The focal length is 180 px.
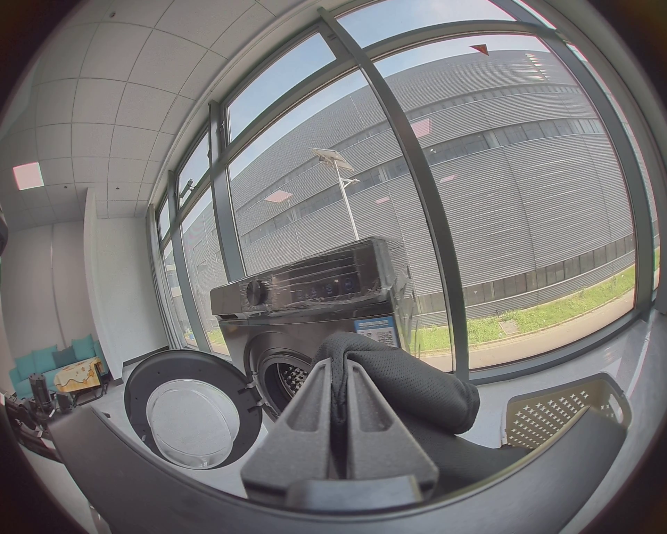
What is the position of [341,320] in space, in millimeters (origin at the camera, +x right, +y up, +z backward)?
(13, -95, -316)

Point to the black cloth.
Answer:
[410, 390]

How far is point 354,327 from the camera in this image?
1.004 feet

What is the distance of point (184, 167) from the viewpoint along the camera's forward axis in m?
1.96

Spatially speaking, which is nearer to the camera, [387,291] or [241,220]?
[387,291]

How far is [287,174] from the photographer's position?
44.23 inches

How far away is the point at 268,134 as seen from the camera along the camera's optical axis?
3.903 feet

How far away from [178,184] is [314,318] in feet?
10.72

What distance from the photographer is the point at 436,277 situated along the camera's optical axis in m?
0.77

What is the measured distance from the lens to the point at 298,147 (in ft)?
3.48

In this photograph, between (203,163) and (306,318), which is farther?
(203,163)

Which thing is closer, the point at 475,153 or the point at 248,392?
the point at 248,392

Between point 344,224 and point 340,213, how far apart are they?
0.06 metres

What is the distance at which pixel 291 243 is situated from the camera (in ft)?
3.83

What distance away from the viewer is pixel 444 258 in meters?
0.67

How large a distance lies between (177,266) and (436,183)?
9.866 feet

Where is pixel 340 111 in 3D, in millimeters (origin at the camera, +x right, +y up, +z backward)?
(41, 945, -887)
